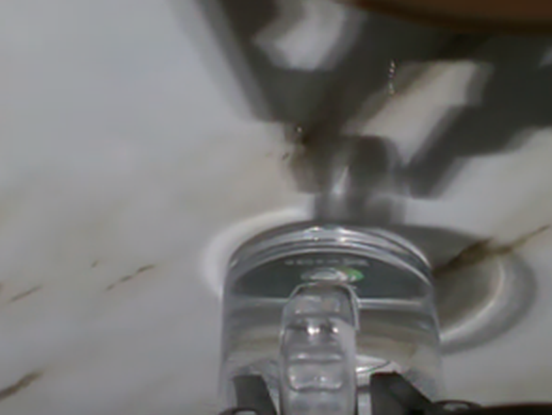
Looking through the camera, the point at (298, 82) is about 0.231 meters away.
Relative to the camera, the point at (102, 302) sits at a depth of 0.330 meters.
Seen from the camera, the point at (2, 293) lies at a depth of 0.327 meters.
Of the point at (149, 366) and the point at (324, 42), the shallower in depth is the point at (324, 42).
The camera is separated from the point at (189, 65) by 0.225 meters.
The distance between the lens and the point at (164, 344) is 0.357 meters.
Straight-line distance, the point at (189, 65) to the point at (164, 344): 0.165 meters.
